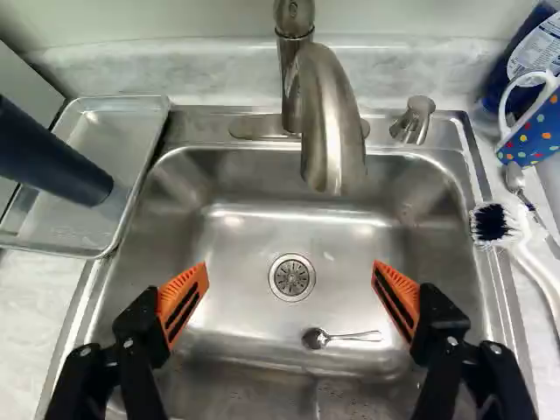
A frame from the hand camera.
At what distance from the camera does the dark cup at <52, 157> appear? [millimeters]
Approximately 272mm.
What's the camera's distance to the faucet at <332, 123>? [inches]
Approximately 5.7in.
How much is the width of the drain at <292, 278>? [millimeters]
Approximately 113mm.
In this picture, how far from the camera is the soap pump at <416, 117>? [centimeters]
Approximately 32.1cm.
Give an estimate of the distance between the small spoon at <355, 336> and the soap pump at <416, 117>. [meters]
Approximately 0.432m.
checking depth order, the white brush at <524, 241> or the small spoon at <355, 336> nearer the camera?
The white brush.
